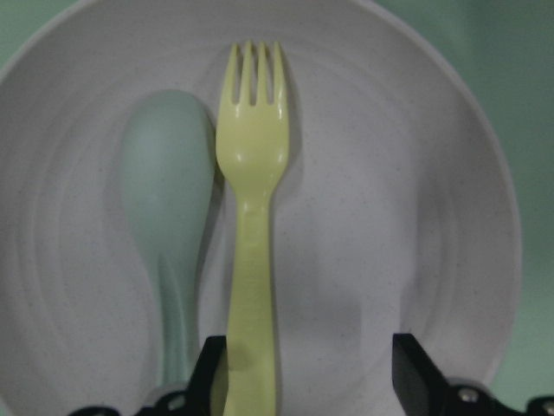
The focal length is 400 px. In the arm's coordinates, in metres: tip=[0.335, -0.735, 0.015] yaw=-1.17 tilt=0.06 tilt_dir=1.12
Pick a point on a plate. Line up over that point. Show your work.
Plate: pixel (389, 217)
Where the gripper would land: (308, 348)
Error right in the image ≈ 0.032 m
Error up in the image ≈ 0.054 m
Image right, in the arm's axes = (cos(yaw), sin(yaw)) = (cos(-1.17), sin(-1.17)) = (0.390, -0.921)
Image up, in the arm's axes = (-sin(yaw), cos(yaw)) = (0.921, 0.390)
Move = error right × image right + error up × image up = 0.032 × (0.390, -0.921) + 0.054 × (0.921, 0.390) = (0.062, -0.008) m
Target = tip + move = (0.335, -0.735) + (0.062, -0.008) = (0.397, -0.743) m
Distance to move = √(0.062² + (-0.008)²) = 0.063 m
Lined up already (within 0.02 m)? 0.063 ≥ 0.02, so no
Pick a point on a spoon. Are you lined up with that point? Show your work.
Spoon: pixel (169, 199)
Where the gripper would land: (308, 348)
Error right in the image ≈ -0.051 m
Error up in the image ≈ 0.063 m
Image right, in the arm's axes = (cos(yaw), sin(yaw)) = (cos(-1.17), sin(-1.17)) = (0.390, -0.921)
Image up, in the arm's axes = (-sin(yaw), cos(yaw)) = (0.921, 0.390)
Move = error right × image right + error up × image up = -0.051 × (0.390, -0.921) + 0.063 × (0.921, 0.390) = (0.038, 0.072) m
Target = tip + move = (0.335, -0.735) + (0.038, 0.072) = (0.373, -0.663) m
Distance to move = √(0.038² + 0.072²) = 0.081 m
Lined up (within 0.02 m)? 0.081 ≥ 0.02, so no
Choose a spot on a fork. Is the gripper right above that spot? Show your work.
Fork: pixel (252, 225)
Where the gripper would land: (308, 348)
Error right in the image ≈ -0.020 m
Error up in the image ≈ 0.052 m
Image right, in the arm's axes = (cos(yaw), sin(yaw)) = (cos(-1.17), sin(-1.17)) = (0.390, -0.921)
Image up, in the arm's axes = (-sin(yaw), cos(yaw)) = (0.921, 0.390)
Move = error right × image right + error up × image up = -0.020 × (0.390, -0.921) + 0.052 × (0.921, 0.390) = (0.040, 0.039) m
Target = tip + move = (0.335, -0.735) + (0.040, 0.039) = (0.375, -0.696) m
Distance to move = √(0.040² + 0.039²) = 0.056 m
Lined up (within 0.02 m)? 0.056 ≥ 0.02, so no
